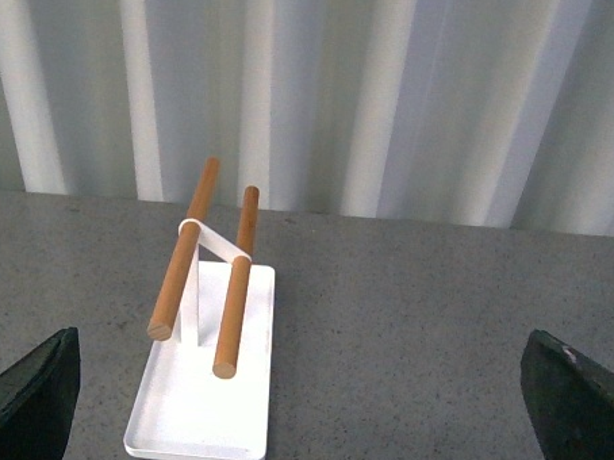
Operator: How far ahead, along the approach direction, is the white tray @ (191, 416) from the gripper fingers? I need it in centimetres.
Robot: 22.0
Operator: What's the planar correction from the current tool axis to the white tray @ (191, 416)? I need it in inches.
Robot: left by 2.1, down by 10.4
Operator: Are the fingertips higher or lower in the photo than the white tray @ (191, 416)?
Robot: higher
